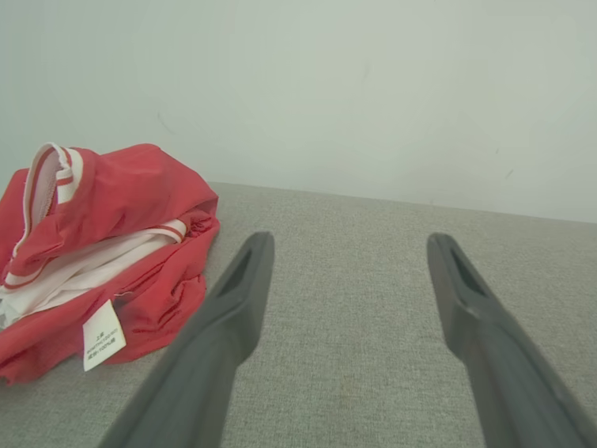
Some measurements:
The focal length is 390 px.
The spot at pixel 353,4 has a depth from the camera of 21.4 inches.
Relative to the camera, the spot at pixel 268,148 sits at a depth of 25.7 inches.
The camera sees the spot at pixel 476,321 at a depth of 2.9 inches.
The direct distance between the spot at pixel 382,93 and the spot at pixel 476,321 works out to 22.4 inches.
Checking the spot at pixel 53,328 against the spot at pixel 382,93, the one with less depth is the spot at pixel 53,328.
Between the spot at pixel 122,183 and the spot at pixel 376,201, the greater distance from the camera belongs to the spot at pixel 376,201.
The spot at pixel 122,183 lies at a distance from the spot at pixel 268,148 of about 15.7 inches.
